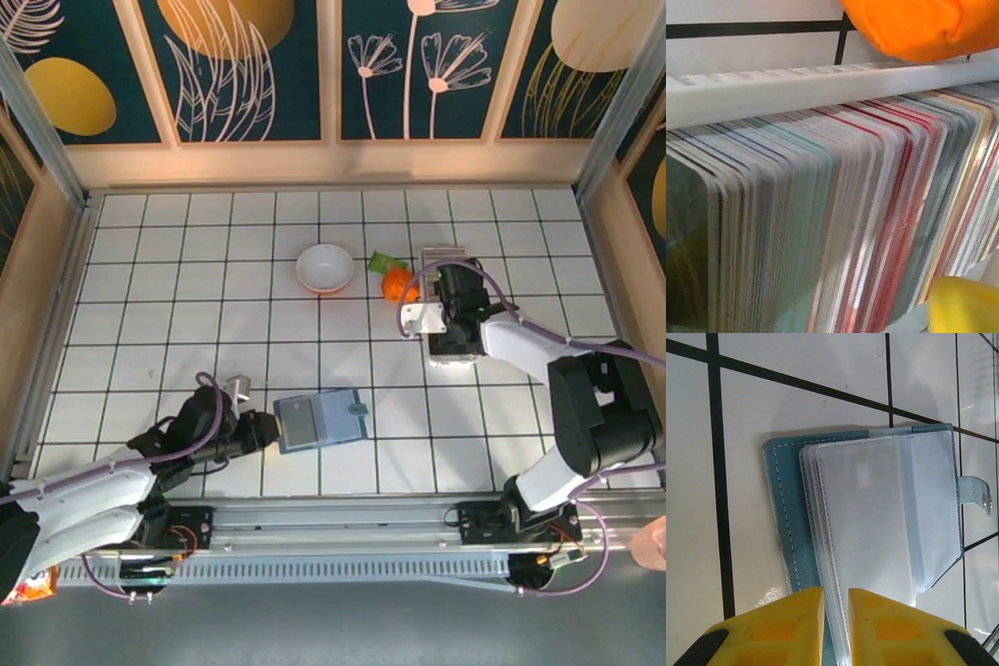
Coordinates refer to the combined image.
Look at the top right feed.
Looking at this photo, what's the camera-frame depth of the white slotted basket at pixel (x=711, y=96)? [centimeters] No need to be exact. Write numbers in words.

eight centimetres

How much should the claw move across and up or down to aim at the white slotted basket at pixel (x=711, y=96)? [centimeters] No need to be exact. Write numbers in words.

two centimetres left / five centimetres up

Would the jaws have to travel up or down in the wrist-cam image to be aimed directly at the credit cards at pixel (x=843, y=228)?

up

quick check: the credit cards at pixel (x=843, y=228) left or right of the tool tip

right

